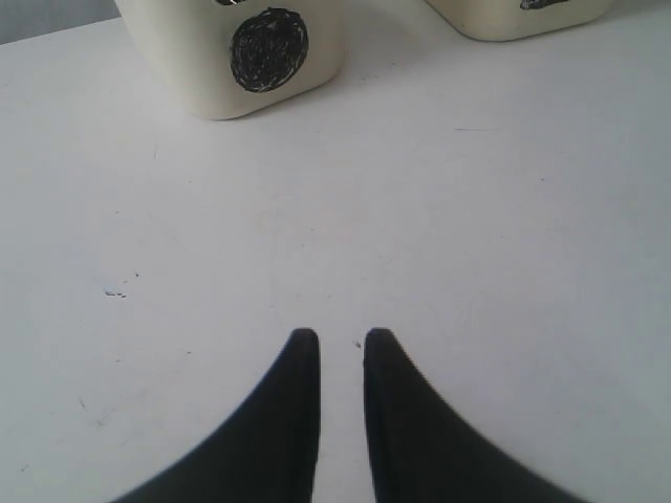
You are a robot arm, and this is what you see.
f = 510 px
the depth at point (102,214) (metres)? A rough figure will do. Somewhere near 0.36m.
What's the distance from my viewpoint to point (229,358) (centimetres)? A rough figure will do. It's 26cm away.
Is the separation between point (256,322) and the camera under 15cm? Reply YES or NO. NO
